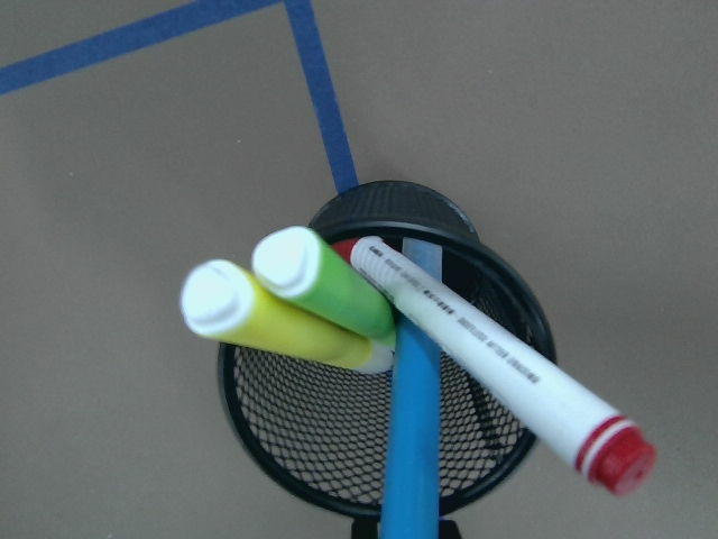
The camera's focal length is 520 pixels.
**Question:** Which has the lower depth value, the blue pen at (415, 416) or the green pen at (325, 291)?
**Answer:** The closer one is the green pen.

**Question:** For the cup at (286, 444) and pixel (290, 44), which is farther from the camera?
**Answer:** Pixel (290, 44), it's more distant.

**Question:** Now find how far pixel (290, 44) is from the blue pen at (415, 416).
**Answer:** Approximately 15.2 cm.

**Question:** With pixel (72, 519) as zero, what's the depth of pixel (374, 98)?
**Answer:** -7.9 cm, approximately.

